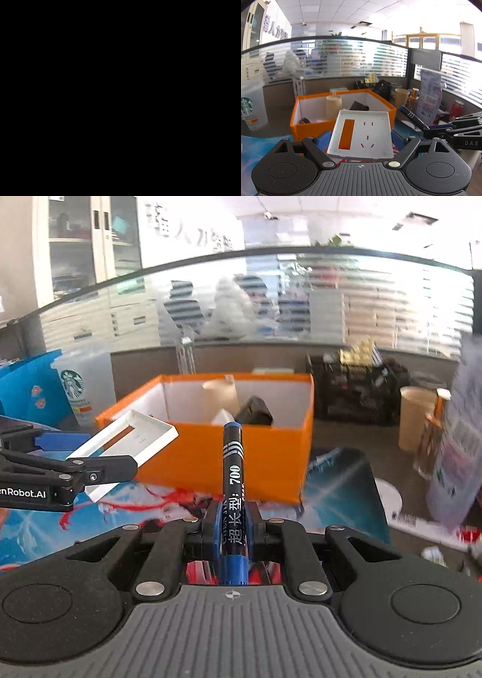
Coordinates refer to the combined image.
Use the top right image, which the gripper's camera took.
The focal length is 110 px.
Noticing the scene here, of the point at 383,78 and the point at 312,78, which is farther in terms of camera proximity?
the point at 383,78

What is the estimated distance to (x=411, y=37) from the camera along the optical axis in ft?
12.851

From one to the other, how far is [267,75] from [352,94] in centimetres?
45.9

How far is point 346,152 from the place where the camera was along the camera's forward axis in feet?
0.414

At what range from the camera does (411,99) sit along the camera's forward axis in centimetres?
47.7

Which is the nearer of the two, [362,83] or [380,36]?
[362,83]

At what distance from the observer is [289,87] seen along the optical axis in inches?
18.77

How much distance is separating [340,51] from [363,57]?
0.436 feet

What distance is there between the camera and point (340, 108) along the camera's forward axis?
392 mm

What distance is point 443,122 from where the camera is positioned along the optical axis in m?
0.407

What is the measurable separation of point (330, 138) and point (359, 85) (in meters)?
0.444

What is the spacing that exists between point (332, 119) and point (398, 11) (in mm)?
3775

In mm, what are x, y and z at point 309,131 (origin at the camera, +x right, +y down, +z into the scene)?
(-117, 62, 229)

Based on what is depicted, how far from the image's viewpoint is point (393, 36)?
483.3cm

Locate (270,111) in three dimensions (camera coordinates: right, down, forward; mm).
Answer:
(-473, 37, 439)

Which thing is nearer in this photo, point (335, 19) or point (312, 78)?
point (312, 78)

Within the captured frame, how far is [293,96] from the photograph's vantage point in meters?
0.501

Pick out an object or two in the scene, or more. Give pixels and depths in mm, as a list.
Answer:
- orange cardboard box (314, 129): 231 mm
- grey plastic socket faceplate (363, 133): 152 mm
